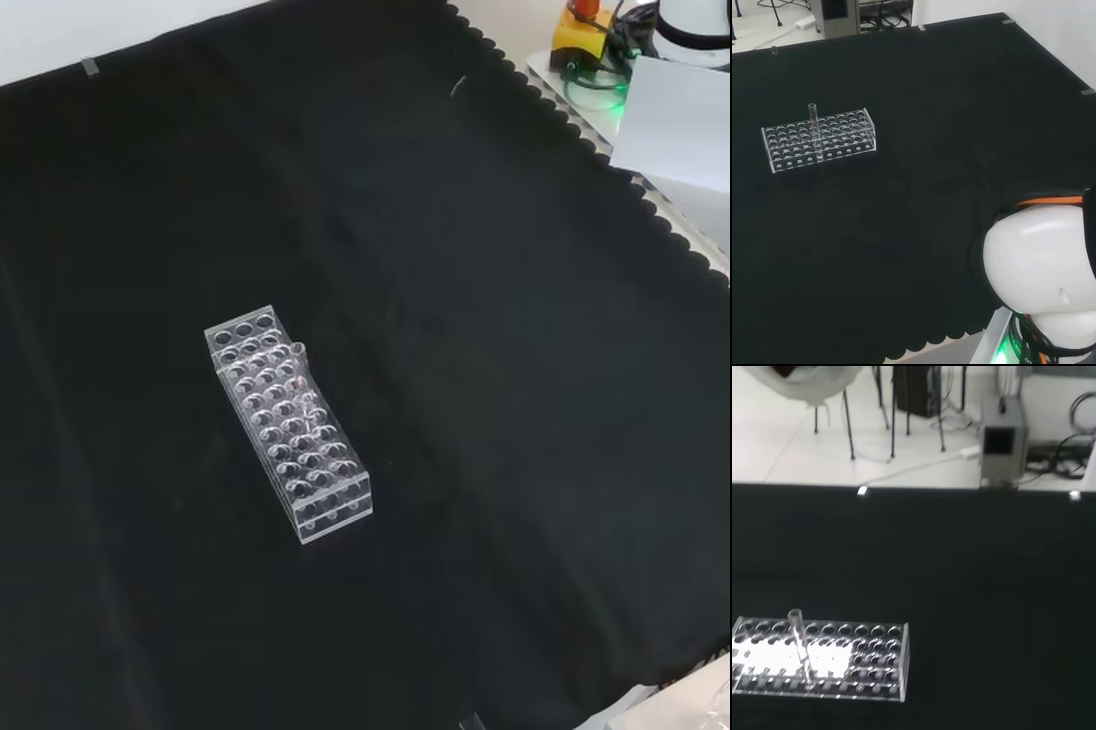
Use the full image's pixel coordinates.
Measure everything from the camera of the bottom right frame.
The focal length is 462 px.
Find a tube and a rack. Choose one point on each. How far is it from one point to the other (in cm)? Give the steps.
Tube: at (798, 637), depth ≈ 60.1 cm
Rack: at (817, 659), depth ≈ 65.9 cm
Offset across the image ≈ 4.3 cm
Depth offset = 65.9 - 60.1 = 5.8 cm
Straight-line distance = √(offset across the image² + depth offset²) = √(4.3² + 5.8²) = 7.2 cm
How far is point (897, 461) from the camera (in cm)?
269.9
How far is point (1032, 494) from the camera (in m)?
1.081
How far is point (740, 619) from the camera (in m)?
0.679
